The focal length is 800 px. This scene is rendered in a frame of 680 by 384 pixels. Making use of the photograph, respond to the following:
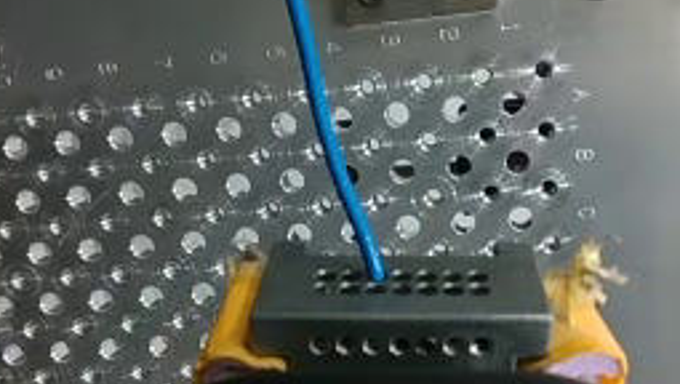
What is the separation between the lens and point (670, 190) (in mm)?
268

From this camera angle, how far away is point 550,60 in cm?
26.6

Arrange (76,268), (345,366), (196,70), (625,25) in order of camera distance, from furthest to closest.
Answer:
(76,268) > (196,70) > (625,25) > (345,366)

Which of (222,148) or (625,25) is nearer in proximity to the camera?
(625,25)

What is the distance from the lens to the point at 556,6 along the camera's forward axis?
10.33 inches

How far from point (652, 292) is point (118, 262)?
0.197 metres

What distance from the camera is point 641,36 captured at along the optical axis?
260mm

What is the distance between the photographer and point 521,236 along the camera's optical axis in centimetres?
28.0

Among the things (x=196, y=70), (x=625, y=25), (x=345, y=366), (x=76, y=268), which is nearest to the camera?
(x=345, y=366)

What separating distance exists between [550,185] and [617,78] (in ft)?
0.137

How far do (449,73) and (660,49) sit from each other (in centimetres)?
6.9

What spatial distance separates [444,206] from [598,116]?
61mm

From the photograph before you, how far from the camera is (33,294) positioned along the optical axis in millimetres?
316

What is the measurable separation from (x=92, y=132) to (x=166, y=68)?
1.47 inches

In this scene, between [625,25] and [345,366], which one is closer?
[345,366]

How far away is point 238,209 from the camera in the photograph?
0.970ft

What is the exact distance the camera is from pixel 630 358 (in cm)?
28.3

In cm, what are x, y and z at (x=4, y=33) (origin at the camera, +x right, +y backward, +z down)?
(-11.8, -29.6, -5.5)

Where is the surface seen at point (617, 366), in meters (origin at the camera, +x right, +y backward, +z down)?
(0.042, -0.117, 0.026)

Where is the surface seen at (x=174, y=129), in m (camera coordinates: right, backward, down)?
(-0.059, -0.294, -0.022)

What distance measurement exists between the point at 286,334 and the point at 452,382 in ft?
0.117

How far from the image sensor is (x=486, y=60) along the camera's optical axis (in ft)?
0.884

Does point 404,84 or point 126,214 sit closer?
point 404,84
